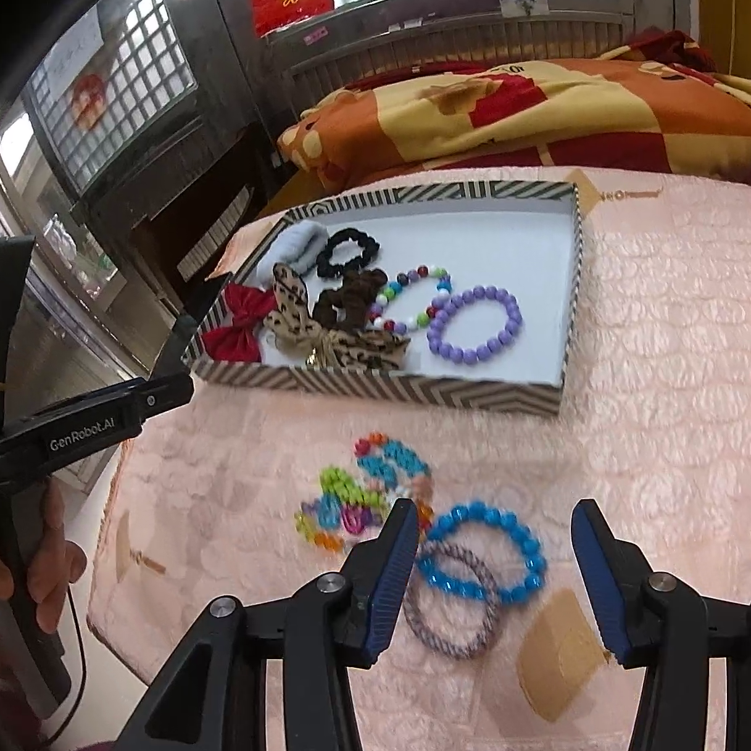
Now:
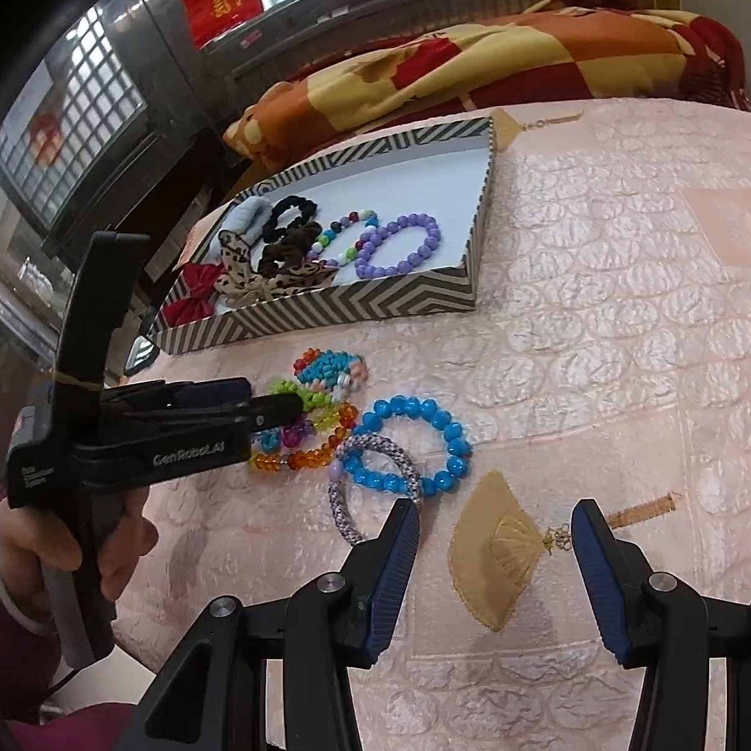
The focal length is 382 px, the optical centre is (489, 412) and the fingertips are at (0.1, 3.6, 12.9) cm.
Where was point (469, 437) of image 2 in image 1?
[546, 554]
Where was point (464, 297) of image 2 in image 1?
[551, 408]
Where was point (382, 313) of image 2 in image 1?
[460, 404]
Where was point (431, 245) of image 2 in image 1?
[512, 331]
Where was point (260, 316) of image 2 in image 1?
[321, 379]
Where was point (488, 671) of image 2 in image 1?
out of view
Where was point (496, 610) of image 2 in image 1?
[554, 705]
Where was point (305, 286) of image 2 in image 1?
[371, 351]
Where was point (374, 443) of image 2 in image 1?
[455, 553]
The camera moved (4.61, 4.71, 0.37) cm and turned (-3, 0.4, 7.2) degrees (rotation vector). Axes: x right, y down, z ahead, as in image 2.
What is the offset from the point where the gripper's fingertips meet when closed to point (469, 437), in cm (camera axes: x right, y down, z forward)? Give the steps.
Same point in image 1: (546, 554)
Lens distortion: small
Corrected for the turn = (546, 554) rotated by (3, -0.4, -7.2) degrees = (558, 524)
Parallax in x = 558 - 469 = 89 px
Pixels from centre = 558 - 489 = 69 px
Depth = (focal length × move right - pixels from centre × move ahead) / parallax = (382 × 4.61 - 69 × 0.37) / 89 = (1761.02 - 25.53) / 89 = 1735.49 / 89 = 19.5 cm
Right of the camera = (x - centre x) × depth / focal length = (469 - 489) × 19.5 / 382 = -1.0 cm
Down from the camera = (y - centre y) × depth / focal length = (437 - 412) × 19.5 / 382 = 1.3 cm
From the fingertips = (right, down, depth) - fingertips = (-1.0, 1.3, 19.5) - (0.1, 3.6, 12.9) = (-1.1, -2.3, 6.6) cm
Between the fingers? no
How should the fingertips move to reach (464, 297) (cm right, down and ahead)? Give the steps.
Same point in image 1: (551, 408)
Lens distortion: small
Corrected for the turn = (551, 408) rotated by (3, -0.4, -7.2) degrees = (546, 380)
Parallax in y = 380 - 297 = 83 px
Pixels from centre = 380 - 412 = -32 px
Depth = (focal length × move down - pixels from centre × move ahead) / parallax = (382 × 4.71 - (-32) × 0.37) / 83 = (1799.22 - (-11.84)) / 83 = 1811.06 / 83 = 21.8 cm
Right of the camera ≈ -1.5 cm
Down from the camera ≈ -6.7 cm
From the fingertips = (right, down, depth) - fingertips = (-1.5, -6.7, 21.8) - (0.1, 3.6, 12.9) = (-1.6, -10.3, 8.9) cm
Between the fingers? no
